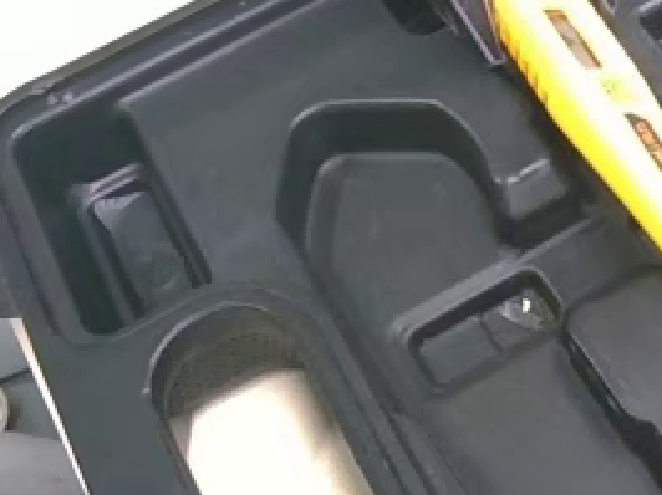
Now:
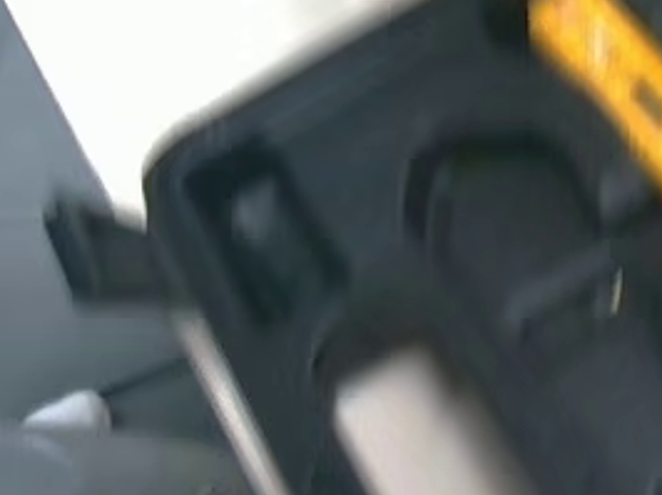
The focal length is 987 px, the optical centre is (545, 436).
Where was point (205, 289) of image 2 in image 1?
[28, 285]
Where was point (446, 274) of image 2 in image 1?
[324, 277]
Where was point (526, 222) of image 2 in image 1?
[421, 220]
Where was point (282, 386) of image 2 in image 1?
[114, 405]
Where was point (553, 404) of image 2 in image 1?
[441, 436]
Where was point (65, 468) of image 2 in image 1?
out of view
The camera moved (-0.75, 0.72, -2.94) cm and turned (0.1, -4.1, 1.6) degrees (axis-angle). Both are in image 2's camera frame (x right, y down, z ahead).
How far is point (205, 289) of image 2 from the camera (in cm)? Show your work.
Same point in image 1: (28, 285)
Lens distortion: small
With the camera's turn undone = (28, 285) rotated by (-0.1, 4.1, -1.6) degrees = (111, 305)
Parallax in x = 111 - 205 = -94 px
Pixels from centre = 111 - 545 = -434 px
Depth = (focal length × move right - pixels from centre × move ahead) / parallax = (987 × (-0.75) - (-434) × (-2.94)) / (-94) = (-740.25 - 1275.96) / (-94) = -2016.21 / (-94) = 21.4 cm
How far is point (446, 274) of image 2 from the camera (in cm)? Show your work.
Same point in image 1: (324, 277)
Lens distortion: small
With the camera's turn undone = (324, 277) rotated by (-0.1, 4.1, -1.6) degrees = (393, 286)
Parallax in x = 393 - 446 = -53 px
Pixels from centre = 393 - 545 = -152 px
Depth = (focal length × move right - pixels from centre × move ahead) / parallax = (987 × (-0.75) - (-152) × (-2.94)) / (-53) = (-740.25 - 446.88) / (-53) = -1187.13 / (-53) = 22.4 cm
